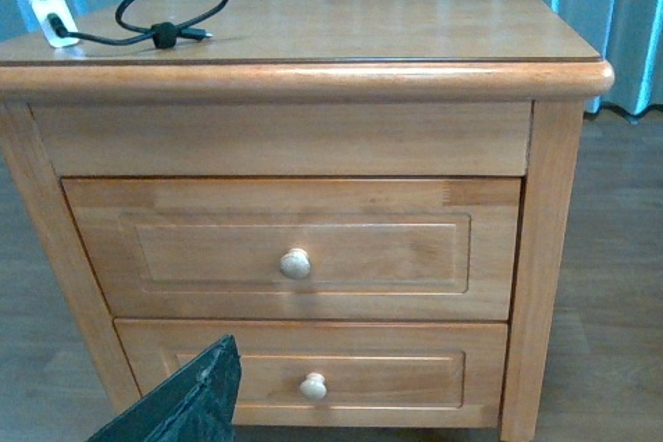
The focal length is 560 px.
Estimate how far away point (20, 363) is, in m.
0.805
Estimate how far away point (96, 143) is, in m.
0.425
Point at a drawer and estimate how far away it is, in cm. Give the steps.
Location: (413, 249)
Opposite edges: (86, 249), (514, 249)
Apparent size = 514 - 86 = 428 px
Real size ≈ 36.9 cm
Depth = focal length × real size / apparent size = 560 × 36.9 / 428 = 48.3 cm
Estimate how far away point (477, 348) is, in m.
0.526
